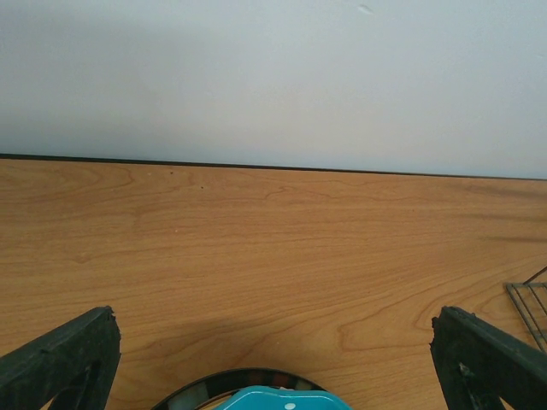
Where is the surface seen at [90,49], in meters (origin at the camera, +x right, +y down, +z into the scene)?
(-0.137, -0.118, 0.251)

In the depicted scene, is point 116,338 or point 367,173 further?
point 367,173

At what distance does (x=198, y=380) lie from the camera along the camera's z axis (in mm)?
232

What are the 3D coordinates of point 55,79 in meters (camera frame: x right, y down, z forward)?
(-0.174, -0.103, 0.267)

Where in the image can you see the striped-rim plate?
(244, 382)

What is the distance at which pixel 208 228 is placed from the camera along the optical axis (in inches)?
13.06

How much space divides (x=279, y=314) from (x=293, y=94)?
8.24 inches

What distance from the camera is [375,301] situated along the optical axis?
346 mm

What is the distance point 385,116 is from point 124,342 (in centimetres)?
33.9

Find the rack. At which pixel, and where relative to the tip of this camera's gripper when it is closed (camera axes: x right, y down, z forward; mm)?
(531, 306), offset (321, 90, 315)

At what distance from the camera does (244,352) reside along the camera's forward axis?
27.9 cm

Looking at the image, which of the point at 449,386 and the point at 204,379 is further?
the point at 204,379

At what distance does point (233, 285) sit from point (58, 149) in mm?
221

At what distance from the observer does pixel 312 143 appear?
393 mm

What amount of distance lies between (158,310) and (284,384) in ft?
0.38

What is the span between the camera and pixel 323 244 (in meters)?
0.36

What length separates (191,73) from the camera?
0.933ft

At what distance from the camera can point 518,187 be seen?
1.800 feet

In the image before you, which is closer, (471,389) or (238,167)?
(471,389)
